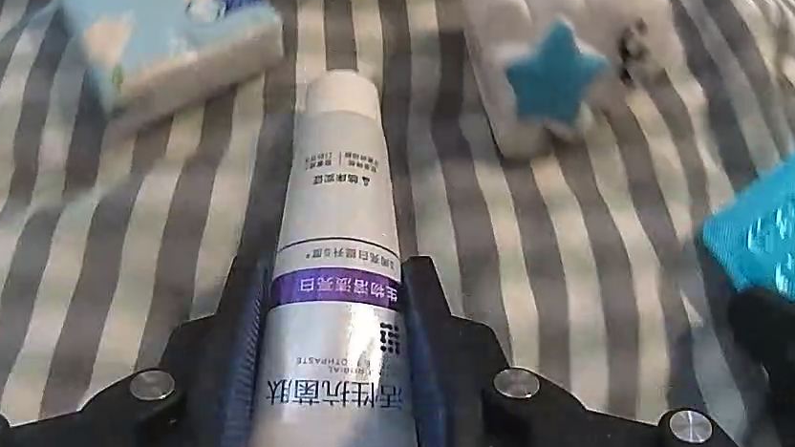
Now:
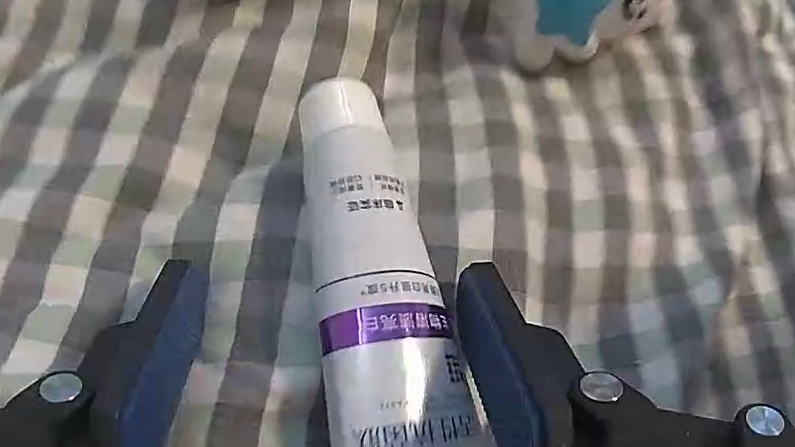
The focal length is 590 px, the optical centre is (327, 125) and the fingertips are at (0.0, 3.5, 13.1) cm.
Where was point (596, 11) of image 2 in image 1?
[587, 83]
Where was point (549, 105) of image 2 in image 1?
[540, 202]
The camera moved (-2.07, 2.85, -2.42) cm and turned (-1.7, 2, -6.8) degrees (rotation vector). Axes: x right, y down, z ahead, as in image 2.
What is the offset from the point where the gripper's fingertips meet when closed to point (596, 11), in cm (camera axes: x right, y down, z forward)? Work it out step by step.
Match in image 1: (587, 83)
Lens distortion: too large to triangulate
Depth ≈ 16.9 cm
Right of the camera ≈ 8.5 cm
Down from the camera ≈ -3.6 cm
Offset = (right, down, depth) − fingertips = (8.5, -3.6, 16.9) − (0.0, 3.5, 13.1) = (8.5, -7.1, 3.8) cm
Is that point where the fingertips would close? no
